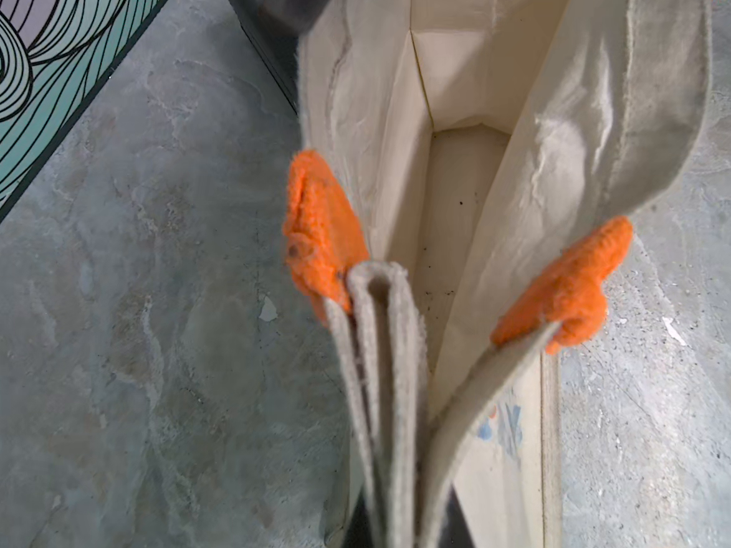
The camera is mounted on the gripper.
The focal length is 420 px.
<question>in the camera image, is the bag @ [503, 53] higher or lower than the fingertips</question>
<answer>Higher</answer>
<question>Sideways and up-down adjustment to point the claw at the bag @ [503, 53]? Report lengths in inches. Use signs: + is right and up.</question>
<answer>2.2, 2.6</answer>
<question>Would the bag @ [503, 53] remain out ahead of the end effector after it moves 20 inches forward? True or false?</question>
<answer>False</answer>
